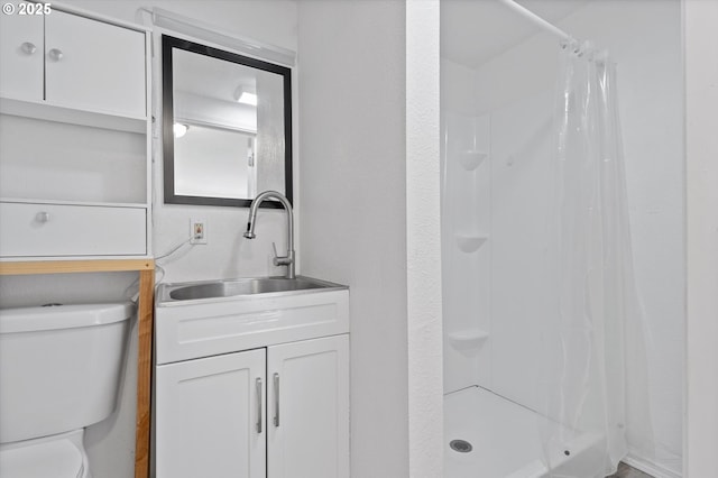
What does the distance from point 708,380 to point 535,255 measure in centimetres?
162

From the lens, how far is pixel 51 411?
1.03 m

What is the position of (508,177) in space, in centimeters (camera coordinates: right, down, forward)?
(95, -39, 215)

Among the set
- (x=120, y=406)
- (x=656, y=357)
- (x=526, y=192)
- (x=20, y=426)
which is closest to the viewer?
(x=20, y=426)

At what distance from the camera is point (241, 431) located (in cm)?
106

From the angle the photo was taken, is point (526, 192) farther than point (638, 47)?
Yes

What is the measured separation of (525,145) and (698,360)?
180 centimetres

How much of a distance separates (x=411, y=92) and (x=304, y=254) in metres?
0.94

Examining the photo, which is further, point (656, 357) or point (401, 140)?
point (656, 357)

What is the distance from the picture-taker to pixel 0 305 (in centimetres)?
113

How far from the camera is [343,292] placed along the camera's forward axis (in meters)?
1.27

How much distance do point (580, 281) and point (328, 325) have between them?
43.6 inches

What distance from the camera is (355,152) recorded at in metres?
1.25

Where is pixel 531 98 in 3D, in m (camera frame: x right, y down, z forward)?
(1.02, -0.84, 2.02)

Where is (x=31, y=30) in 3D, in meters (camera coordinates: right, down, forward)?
(-1.01, -0.64, 1.05)

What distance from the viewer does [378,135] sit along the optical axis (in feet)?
3.66

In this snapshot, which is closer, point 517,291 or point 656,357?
point 656,357

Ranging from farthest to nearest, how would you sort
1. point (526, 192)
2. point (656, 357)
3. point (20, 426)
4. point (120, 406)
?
point (526, 192) > point (656, 357) > point (120, 406) > point (20, 426)

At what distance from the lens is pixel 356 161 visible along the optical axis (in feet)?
4.08

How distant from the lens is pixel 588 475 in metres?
1.40

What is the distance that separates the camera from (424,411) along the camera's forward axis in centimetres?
102

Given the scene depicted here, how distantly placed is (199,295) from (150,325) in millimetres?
290

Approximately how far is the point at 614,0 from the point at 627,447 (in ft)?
7.09
